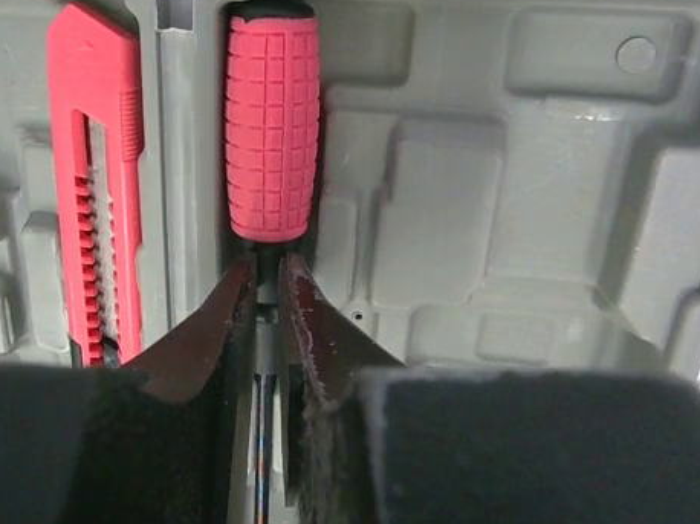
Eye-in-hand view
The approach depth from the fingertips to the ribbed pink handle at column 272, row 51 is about 0.9 in.
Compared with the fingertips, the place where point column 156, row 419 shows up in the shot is lower.
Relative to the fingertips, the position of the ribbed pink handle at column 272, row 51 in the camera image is higher.
